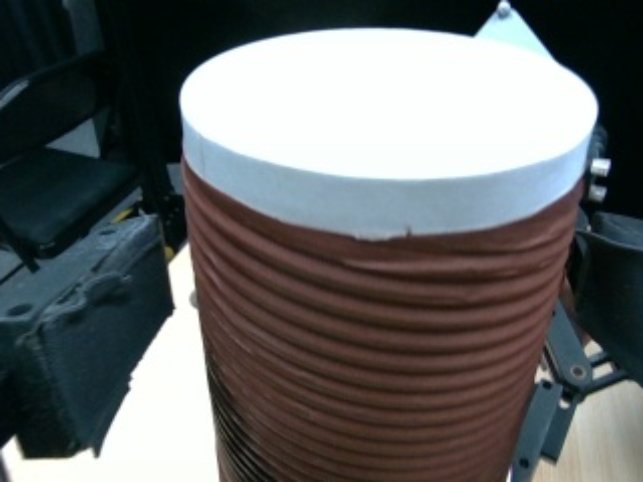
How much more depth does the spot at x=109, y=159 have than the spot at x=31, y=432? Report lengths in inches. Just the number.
52

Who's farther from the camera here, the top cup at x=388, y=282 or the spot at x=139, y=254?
spot at x=139, y=254

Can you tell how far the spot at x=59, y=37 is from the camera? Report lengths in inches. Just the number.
65

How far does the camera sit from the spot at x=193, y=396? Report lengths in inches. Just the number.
18

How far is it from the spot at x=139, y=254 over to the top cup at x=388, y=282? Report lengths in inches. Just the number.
2

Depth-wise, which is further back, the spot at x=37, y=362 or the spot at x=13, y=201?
spot at x=13, y=201

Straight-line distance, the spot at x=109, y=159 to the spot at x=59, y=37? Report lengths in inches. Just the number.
26

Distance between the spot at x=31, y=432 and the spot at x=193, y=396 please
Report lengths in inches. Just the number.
17

